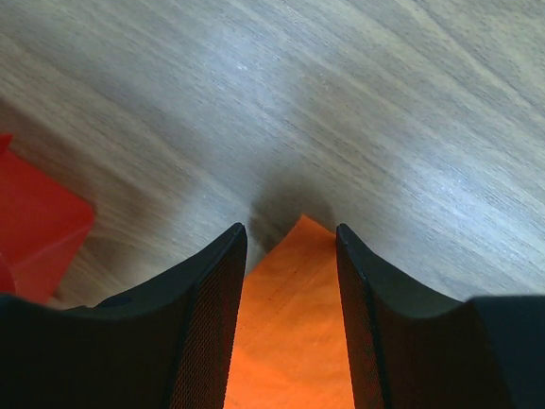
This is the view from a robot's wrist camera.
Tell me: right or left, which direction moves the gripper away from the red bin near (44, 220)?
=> right
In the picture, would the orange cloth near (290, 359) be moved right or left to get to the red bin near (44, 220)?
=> left
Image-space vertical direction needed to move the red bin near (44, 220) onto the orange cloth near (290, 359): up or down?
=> down
